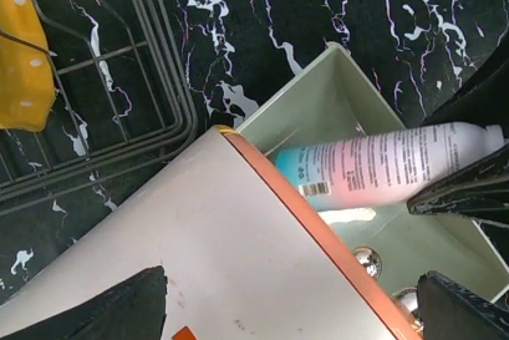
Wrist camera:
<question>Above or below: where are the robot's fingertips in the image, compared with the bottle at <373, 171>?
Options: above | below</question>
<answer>below</answer>
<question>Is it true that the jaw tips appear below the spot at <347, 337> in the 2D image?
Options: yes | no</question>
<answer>no</answer>
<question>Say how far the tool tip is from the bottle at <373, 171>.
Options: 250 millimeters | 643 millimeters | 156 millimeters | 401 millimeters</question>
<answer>156 millimeters</answer>
